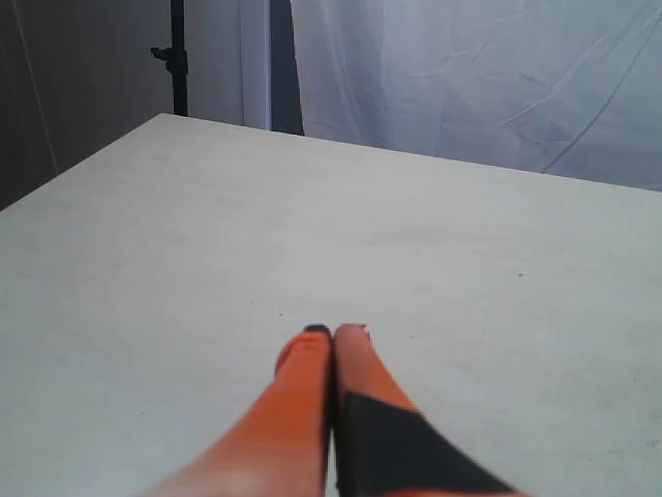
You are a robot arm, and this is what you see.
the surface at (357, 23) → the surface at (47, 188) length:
49.1 centimeters
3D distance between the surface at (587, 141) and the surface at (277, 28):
54.4 centimeters
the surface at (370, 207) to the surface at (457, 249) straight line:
10.7 centimeters
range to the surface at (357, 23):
77.4 centimeters
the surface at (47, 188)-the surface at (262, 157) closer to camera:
the surface at (47, 188)
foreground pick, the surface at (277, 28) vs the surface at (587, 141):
the surface at (587, 141)
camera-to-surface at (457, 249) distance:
49.7 centimeters
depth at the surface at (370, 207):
55.4 centimeters
